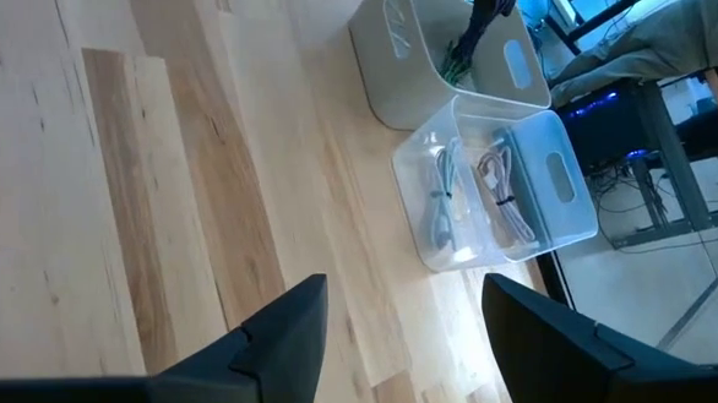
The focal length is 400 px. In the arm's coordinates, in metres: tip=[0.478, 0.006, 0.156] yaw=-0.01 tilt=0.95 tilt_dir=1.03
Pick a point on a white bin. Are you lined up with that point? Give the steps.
White bin: at (466, 237)
Where the gripper would land if lowered vertically: (232, 343)
Error right in the image ≈ 0.154 m
Error up in the image ≈ 0.088 m
Image right, in the arm's axes = (cos(yaw), sin(yaw)) = (cos(-0.01), sin(-0.01)) = (1.000, -0.010)
Image up, in the arm's axes = (-sin(yaw), cos(yaw)) = (0.010, 1.000)
Move = error right * image right + error up * image up = 0.154 * (1.000, -0.010) + 0.088 * (0.010, 1.000) = (0.155, 0.086) m
New position = tip + move = (0.478, 0.006) + (0.155, 0.086) = (0.633, 0.092) m
Distance to move = sqrt(0.155^2 + 0.086^2) = 0.177 m
Lined up (within 0.02 m)? 0.177 >= 0.02, so no
